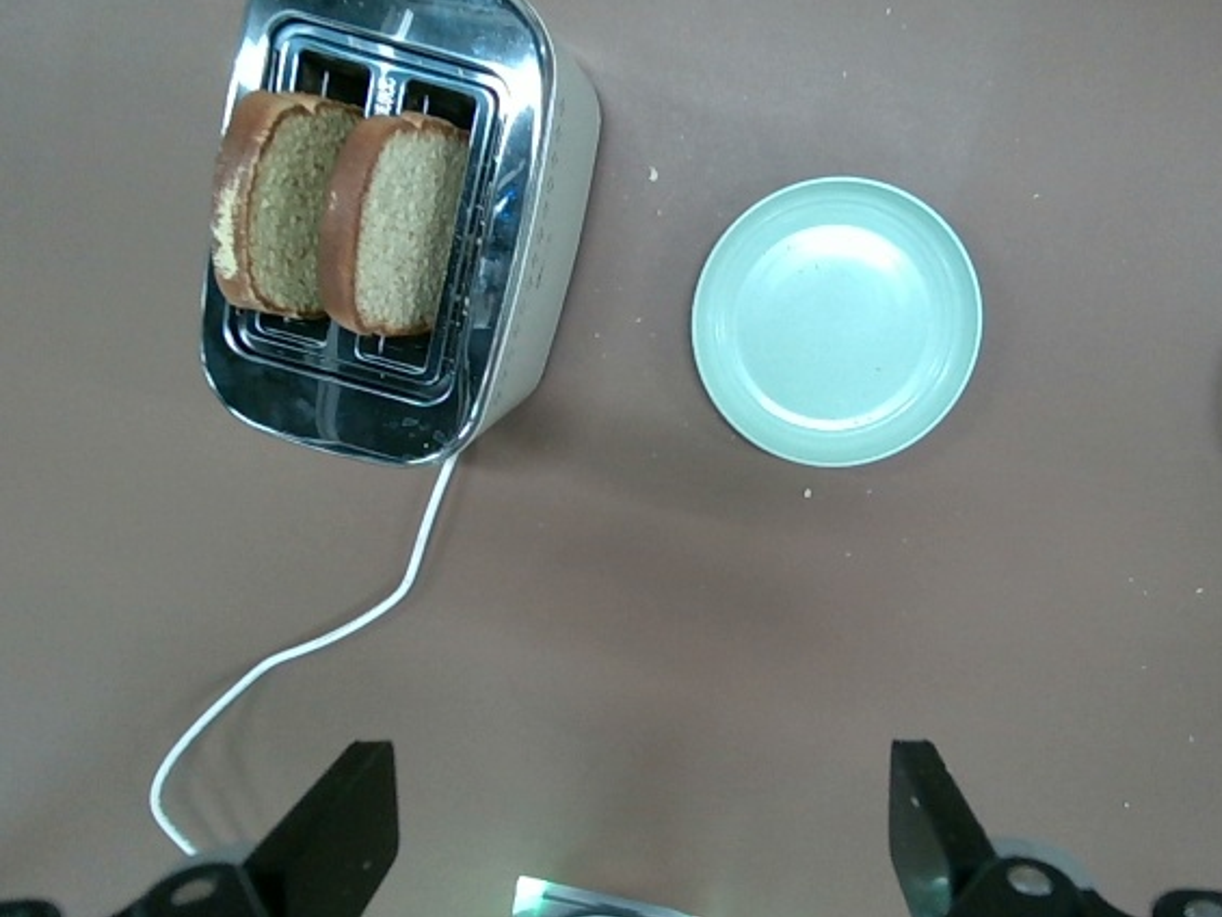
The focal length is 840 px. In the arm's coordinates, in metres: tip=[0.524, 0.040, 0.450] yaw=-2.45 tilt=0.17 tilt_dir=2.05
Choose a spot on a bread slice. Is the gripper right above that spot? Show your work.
Bread slice: at (282, 141)
Spot straight below the gripper: (705, 374)
Error right in the image ≈ -0.181 m
Error up in the image ≈ 0.142 m
Image right, in the arm's axes = (cos(yaw), sin(yaw)) = (cos(-2.45), sin(-2.45)) = (-0.770, -0.638)
Image up, in the arm's axes = (-sin(yaw), cos(yaw)) = (0.638, -0.770)
Move = error right * image right + error up * image up = -0.181 * (-0.770, -0.638) + 0.142 * (0.638, -0.770) = (0.230, 0.006) m
New position = tip + move = (0.524, 0.040) + (0.230, 0.006) = (0.754, 0.046) m
Length of the move = sqrt(0.230^2 + 0.006^2) = 0.230 m
Lined up (within 0.02 m)? 0.230 >= 0.02, so no
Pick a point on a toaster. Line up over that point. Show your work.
Toaster: at (377, 27)
Spot straight below the gripper: (705, 374)
Error right in the image ≈ -0.145 m
Error up in the image ≈ 0.194 m
Image right, in the arm's axes = (cos(yaw), sin(yaw)) = (cos(-2.45), sin(-2.45)) = (-0.770, -0.638)
Image up, in the arm's axes = (-sin(yaw), cos(yaw)) = (0.638, -0.770)
Move = error right * image right + error up * image up = -0.145 * (-0.770, -0.638) + 0.194 * (0.638, -0.770) = (0.235, -0.057) m
New position = tip + move = (0.524, 0.040) + (0.235, -0.057) = (0.759, -0.017) m
Length of the move = sqrt(0.235^2 + (-0.057)^2) = 0.242 m
Lined up before moving (within 0.02 m)? 0.242 >= 0.02, so no
